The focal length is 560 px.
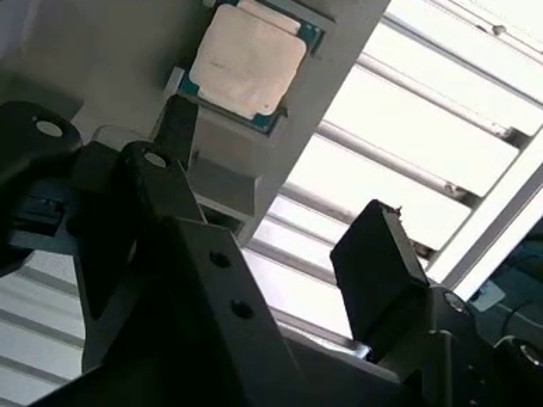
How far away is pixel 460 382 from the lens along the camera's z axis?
90mm

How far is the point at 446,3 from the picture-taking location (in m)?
0.26

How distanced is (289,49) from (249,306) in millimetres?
182

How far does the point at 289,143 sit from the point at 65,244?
0.19 m

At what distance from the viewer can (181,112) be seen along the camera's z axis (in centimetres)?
14.2

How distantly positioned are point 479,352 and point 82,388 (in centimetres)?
7.1

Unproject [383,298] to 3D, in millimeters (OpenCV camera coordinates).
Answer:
(25, 22, 128)

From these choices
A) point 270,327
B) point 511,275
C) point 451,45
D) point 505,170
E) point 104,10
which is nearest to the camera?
point 270,327

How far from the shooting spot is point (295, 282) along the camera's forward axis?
13.01 inches

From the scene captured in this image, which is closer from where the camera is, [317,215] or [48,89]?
[48,89]

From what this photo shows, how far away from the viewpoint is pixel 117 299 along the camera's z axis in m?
0.10

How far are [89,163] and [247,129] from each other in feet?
0.52

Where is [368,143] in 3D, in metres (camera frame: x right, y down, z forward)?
(0.049, -0.031, 0.288)

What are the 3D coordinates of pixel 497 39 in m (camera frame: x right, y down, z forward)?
(0.106, -0.077, 0.265)

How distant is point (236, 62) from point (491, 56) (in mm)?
123

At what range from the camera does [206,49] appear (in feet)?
0.79

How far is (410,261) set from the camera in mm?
132

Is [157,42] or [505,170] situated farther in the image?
[505,170]

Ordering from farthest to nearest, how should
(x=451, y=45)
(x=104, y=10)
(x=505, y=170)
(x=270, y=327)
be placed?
(x=505, y=170) > (x=451, y=45) > (x=104, y=10) > (x=270, y=327)

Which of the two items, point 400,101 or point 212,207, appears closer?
point 212,207

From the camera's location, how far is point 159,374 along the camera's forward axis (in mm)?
74

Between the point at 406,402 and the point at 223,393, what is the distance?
0.04 m

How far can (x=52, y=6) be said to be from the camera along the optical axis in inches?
9.55
